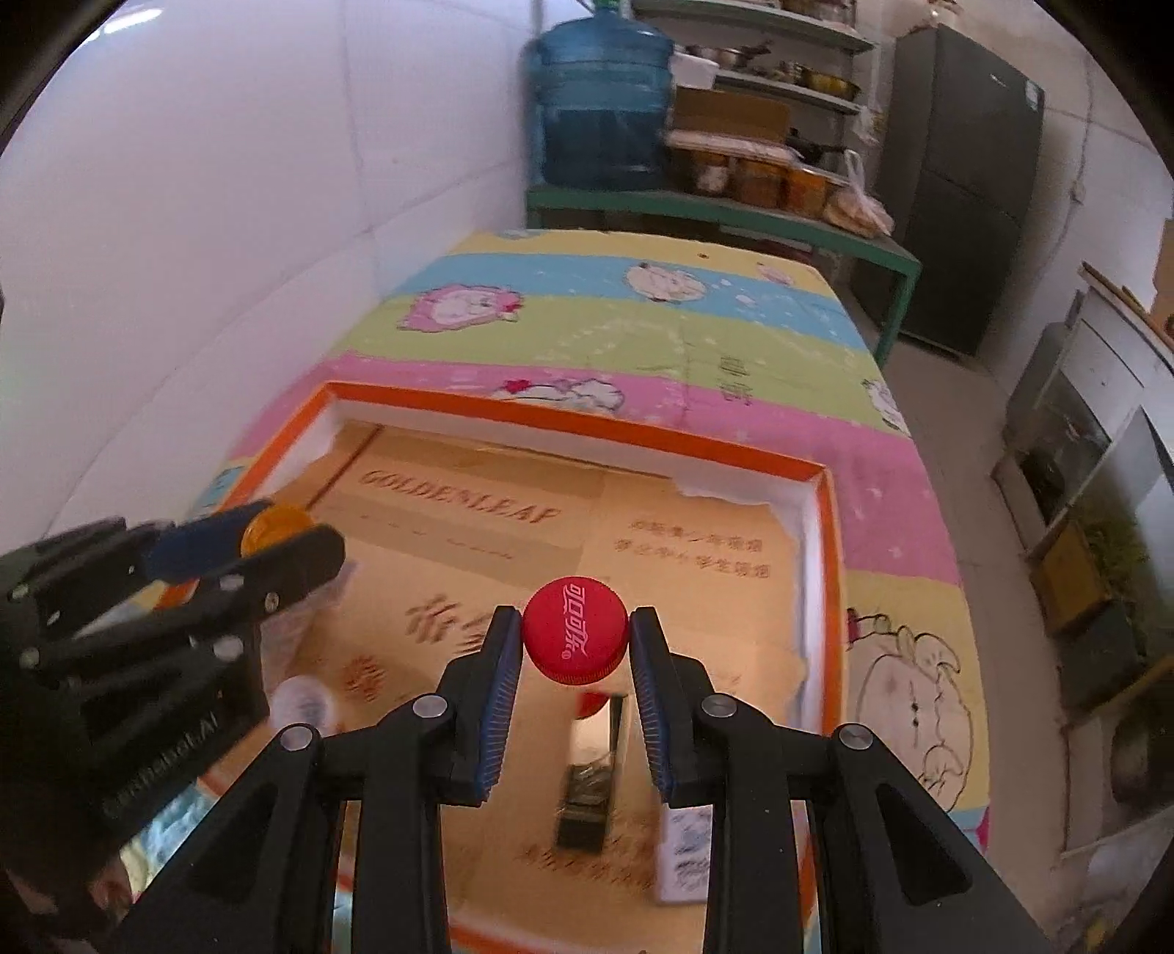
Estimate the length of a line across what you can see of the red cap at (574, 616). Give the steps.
Actual size ≈ 3.0 cm
Endpoints: (574, 576), (574, 685)
Size in the image = 685 − 576 = 109 px
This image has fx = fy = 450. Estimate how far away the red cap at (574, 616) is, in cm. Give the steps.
Depth = focal length × actual size ÷ size in the image = 450 × 3.0 ÷ 109 = 12.4 cm
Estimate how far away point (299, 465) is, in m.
0.24
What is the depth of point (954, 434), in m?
1.09
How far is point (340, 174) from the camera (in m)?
0.30
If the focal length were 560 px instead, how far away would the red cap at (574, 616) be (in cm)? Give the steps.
Depth = focal length × actual size ÷ size in the image = 560 × 3.0 ÷ 109 = 15.4 cm
